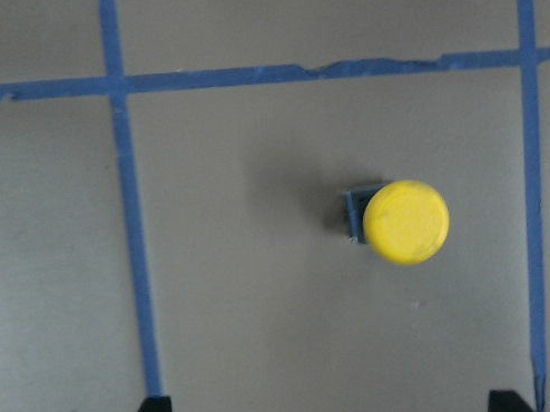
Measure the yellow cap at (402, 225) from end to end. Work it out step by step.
Actual size ≈ 3.8 cm
Edge pixels: (377, 251), (437, 191)
Size in the image = √((437 - 377)² + (251 - 191)²) = 85 px
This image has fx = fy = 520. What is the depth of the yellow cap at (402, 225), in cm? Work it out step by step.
Depth = focal length · actual size / size in the image = 520 · 3.8 / 85 = 23.2 cm
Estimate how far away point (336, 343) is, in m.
0.32
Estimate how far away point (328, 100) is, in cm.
30.0
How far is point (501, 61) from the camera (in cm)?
30.2
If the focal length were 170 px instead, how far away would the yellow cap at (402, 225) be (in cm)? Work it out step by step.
Depth = focal length · actual size / size in the image = 170 · 3.8 / 85 = 7.6 cm
